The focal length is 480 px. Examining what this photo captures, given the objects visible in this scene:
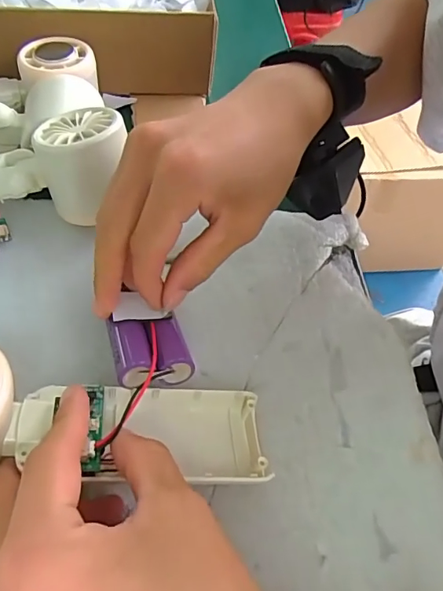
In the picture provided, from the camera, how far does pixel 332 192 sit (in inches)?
10.59

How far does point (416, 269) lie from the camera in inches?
52.64

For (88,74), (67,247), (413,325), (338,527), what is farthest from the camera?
(413,325)

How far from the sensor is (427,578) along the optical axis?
21.1cm

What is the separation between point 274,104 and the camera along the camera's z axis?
0.223 meters

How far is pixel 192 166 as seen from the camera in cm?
18.9

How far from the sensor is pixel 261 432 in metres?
0.236

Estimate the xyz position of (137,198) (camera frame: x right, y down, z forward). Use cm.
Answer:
(-3.6, -4.2, 19.9)

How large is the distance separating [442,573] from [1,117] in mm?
342

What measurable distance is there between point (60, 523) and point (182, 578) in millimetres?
37

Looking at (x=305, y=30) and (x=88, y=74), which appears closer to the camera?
(x=88, y=74)

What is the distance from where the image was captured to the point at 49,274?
26.7 cm

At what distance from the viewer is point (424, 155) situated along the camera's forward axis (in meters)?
1.099

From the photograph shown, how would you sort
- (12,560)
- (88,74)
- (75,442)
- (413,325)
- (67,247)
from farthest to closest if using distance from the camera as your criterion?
(413,325)
(88,74)
(67,247)
(75,442)
(12,560)

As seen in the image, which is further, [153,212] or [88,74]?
[88,74]

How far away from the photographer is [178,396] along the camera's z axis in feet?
0.763

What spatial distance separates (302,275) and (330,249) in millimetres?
33

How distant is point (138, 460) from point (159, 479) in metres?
0.016

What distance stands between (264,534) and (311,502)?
0.082ft

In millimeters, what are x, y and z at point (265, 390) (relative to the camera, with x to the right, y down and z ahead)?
(22, 48, 250)

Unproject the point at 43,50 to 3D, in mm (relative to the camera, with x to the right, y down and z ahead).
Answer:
(-135, -186, 340)

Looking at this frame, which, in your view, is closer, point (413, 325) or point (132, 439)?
point (132, 439)

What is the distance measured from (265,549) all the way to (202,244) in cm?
13.2
